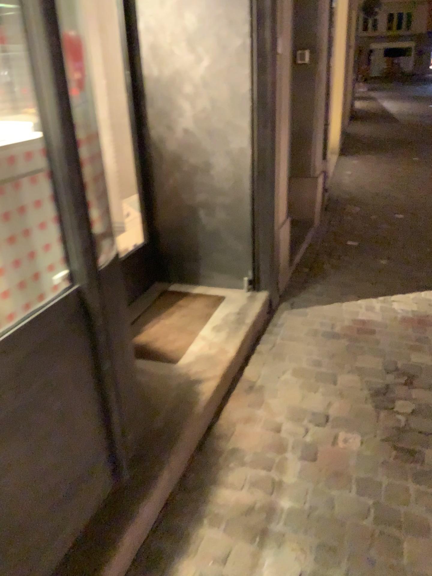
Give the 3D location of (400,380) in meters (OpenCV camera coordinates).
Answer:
(0.85, 0.45, 2.22)

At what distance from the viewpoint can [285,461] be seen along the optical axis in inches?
69.4

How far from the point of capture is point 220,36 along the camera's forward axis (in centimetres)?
231

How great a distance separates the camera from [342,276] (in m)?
3.33

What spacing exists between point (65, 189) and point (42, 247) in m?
0.32

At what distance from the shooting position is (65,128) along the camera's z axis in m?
1.13

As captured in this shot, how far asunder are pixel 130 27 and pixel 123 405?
74.0 inches

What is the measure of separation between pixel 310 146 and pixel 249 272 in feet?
6.10

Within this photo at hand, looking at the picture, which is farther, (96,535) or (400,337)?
(400,337)

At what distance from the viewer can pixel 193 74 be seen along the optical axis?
7.96ft

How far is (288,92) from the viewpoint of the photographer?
151 inches

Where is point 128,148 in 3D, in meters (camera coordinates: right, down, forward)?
(-0.48, -0.74, 2.68)

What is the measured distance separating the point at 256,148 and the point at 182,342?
1073 millimetres

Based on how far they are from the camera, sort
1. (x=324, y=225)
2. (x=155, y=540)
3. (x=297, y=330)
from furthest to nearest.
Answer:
1. (x=324, y=225)
2. (x=297, y=330)
3. (x=155, y=540)

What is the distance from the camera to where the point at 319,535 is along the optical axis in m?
1.48

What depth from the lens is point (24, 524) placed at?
3.80 ft

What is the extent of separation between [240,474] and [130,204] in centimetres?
167

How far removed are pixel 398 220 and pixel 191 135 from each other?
2732 mm

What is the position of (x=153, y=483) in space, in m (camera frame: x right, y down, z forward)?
(-0.20, 0.65, 1.55)

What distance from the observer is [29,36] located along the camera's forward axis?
1050 mm

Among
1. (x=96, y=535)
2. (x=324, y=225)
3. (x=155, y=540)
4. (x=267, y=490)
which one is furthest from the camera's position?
(x=324, y=225)

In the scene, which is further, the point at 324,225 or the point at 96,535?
the point at 324,225

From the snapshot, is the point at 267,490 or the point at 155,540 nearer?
the point at 155,540
